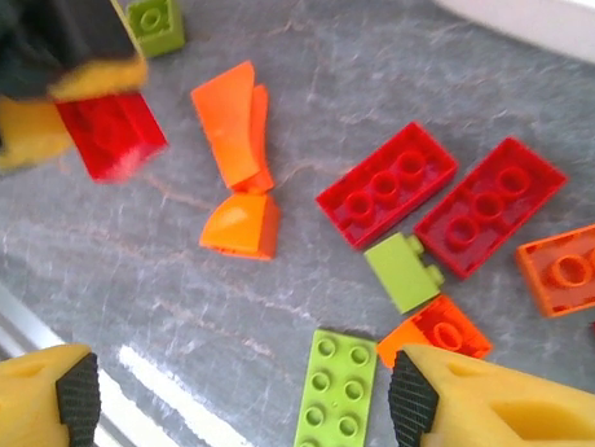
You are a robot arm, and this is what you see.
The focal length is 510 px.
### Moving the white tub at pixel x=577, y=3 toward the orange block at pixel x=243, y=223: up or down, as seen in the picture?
Down

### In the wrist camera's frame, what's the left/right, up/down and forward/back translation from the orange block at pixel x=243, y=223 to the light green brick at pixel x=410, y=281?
7.4 cm right / 2.3 cm down / 3.3 cm back

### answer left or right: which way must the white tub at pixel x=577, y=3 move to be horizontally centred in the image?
Left

